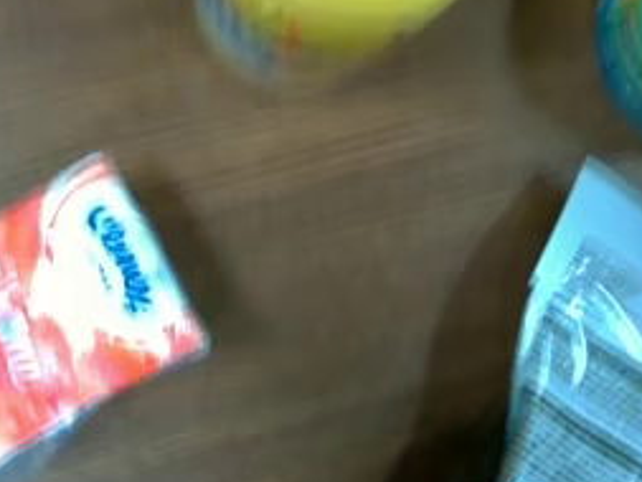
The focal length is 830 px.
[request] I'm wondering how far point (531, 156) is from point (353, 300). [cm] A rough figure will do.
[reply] 7 centimetres
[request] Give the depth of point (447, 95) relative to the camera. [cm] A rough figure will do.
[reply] 24 centimetres
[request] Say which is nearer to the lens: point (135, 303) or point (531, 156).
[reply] Point (135, 303)
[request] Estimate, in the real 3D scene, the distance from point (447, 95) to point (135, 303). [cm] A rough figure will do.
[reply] 11 centimetres
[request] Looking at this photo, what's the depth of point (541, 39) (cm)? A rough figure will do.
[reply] 24 centimetres
